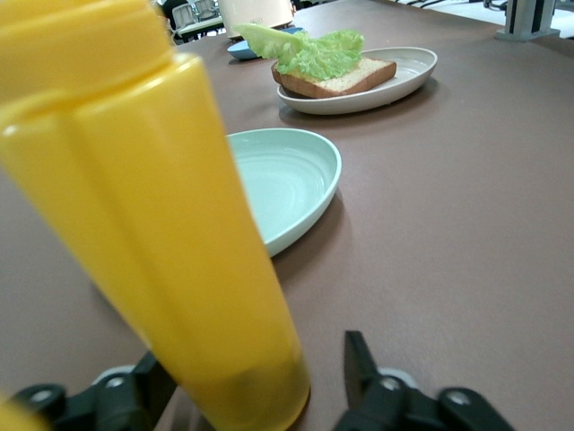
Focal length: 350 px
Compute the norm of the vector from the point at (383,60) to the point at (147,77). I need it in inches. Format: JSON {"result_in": 17.6}
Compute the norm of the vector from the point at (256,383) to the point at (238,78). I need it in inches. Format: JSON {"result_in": 26.2}
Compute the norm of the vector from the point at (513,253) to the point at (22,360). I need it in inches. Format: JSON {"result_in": 11.1}
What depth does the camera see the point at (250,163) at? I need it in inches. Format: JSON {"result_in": 12.8}
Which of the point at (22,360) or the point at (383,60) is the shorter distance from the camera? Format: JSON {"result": "point at (22,360)"}
